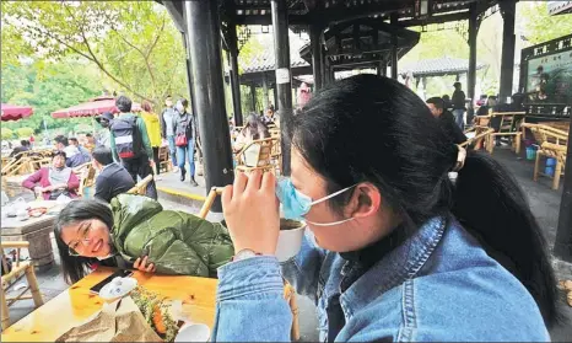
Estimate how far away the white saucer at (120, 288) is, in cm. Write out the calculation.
Edge pixels: (102, 299), (133, 277)
Actual size ≈ 12.9 cm
Apparent size = √((133 − 102)² + (299 − 277)²) = 38 px
Focal length ≈ 350 px
Depth = focal length × actual size / apparent size = 350 × 12.9 / 38 = 118.8 cm
